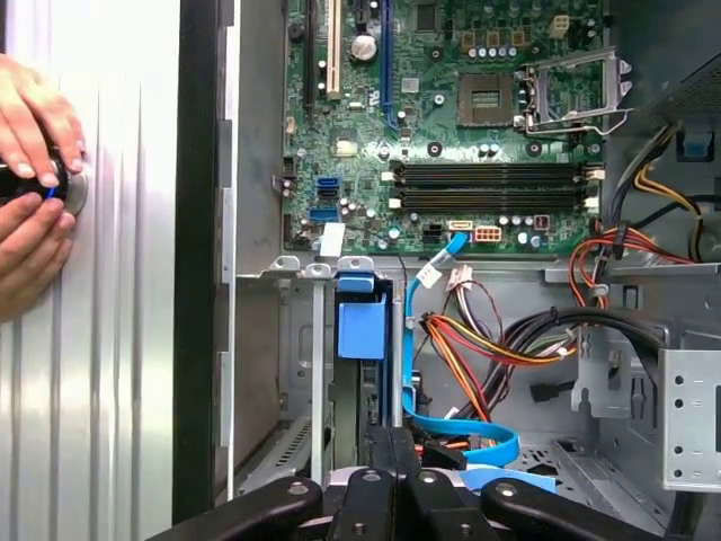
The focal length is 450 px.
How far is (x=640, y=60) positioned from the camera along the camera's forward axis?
29.2 centimetres

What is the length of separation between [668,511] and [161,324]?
1.261ft

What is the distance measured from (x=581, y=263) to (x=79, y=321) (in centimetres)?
42.2

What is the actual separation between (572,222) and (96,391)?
42.6 centimetres

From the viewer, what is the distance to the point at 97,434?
39.5 centimetres

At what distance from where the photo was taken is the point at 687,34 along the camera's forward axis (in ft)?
0.800

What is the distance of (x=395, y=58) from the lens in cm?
34.9

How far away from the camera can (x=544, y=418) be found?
0.350m

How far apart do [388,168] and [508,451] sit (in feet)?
0.763

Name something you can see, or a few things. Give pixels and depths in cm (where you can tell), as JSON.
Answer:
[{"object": "disk", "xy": [363, 344], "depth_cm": 20.9}, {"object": "cables", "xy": [519, 357]}]

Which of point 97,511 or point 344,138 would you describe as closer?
point 344,138

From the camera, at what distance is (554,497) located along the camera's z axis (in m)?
0.101

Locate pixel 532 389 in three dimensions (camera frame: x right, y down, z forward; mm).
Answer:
(135, 89, 349)

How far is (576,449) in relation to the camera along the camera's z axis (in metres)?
0.342

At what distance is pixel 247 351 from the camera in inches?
11.45

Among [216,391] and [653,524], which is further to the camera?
[653,524]

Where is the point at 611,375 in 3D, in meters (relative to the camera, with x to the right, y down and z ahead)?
(0.164, 0.065, 0.290)

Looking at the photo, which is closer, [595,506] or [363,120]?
[595,506]
